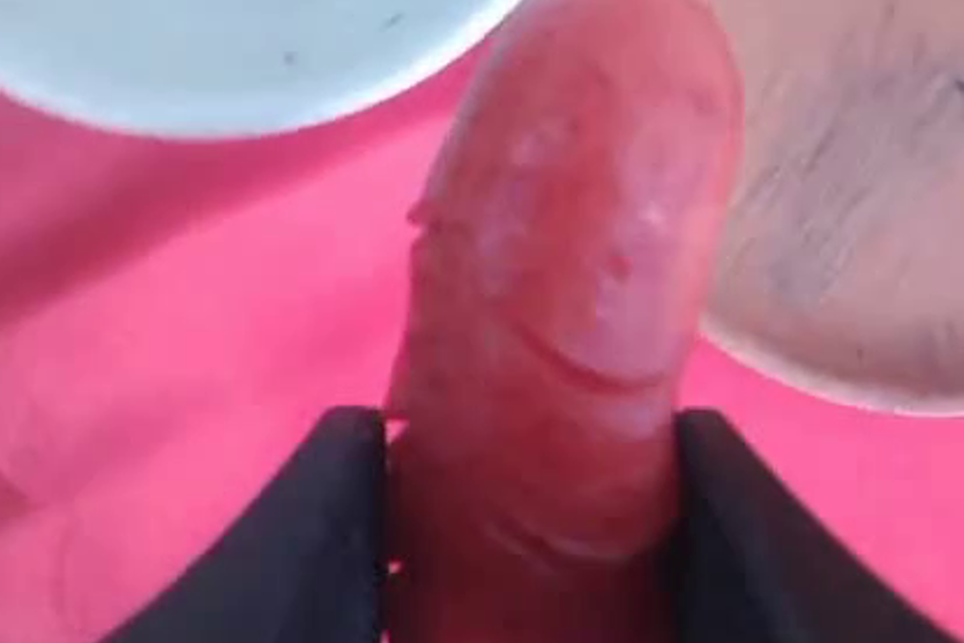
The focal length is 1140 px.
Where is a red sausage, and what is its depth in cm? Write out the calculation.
Position in the image: (571, 213)
Endpoints: (398, 358), (674, 390)
Apparent span = sqrt((674 - 398)**2 + (390 - 358)**2) = 278 px
True span ~ 2.5 cm
Depth = focal length * true span / apparent span = 1140 * 2.5 / 278 = 10.3 cm
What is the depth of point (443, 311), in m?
0.103
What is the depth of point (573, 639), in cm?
7.5
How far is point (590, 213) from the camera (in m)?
0.097
